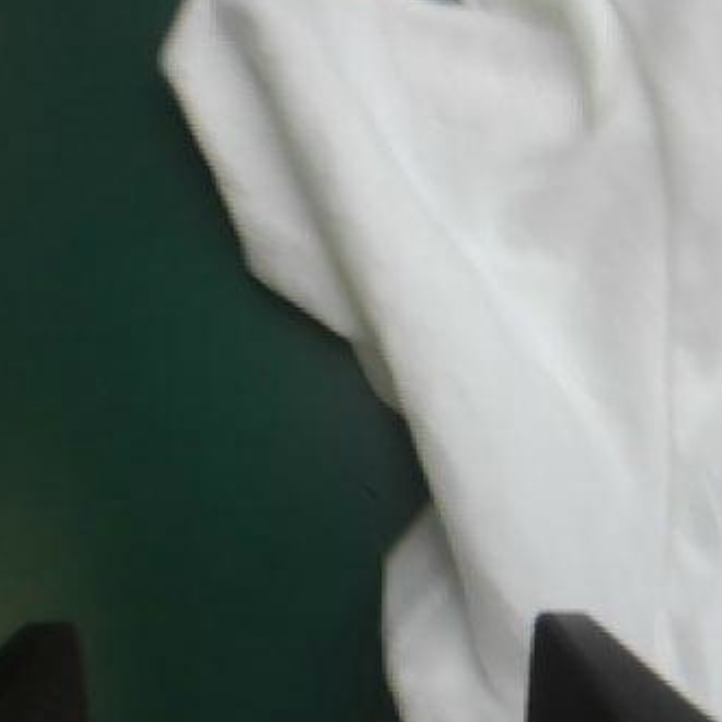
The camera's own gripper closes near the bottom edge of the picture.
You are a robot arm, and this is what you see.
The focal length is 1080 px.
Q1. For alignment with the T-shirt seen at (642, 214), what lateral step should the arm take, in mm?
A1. right 74

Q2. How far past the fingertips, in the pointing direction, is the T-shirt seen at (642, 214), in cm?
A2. 13.1

